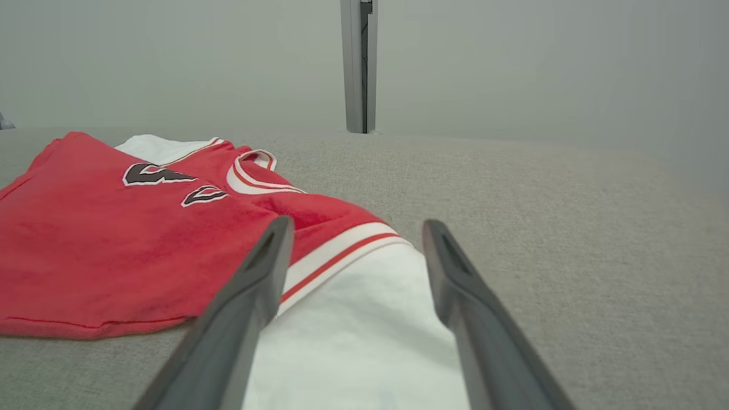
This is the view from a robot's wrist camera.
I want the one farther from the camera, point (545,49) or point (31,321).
Point (545,49).

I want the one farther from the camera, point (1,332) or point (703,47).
Point (703,47).

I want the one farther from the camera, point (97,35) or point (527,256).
Point (97,35).

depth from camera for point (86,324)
180 mm.

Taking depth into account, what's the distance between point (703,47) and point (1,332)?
930 mm.

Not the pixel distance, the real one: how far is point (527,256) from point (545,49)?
517 mm.

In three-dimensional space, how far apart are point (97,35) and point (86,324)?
788 mm.

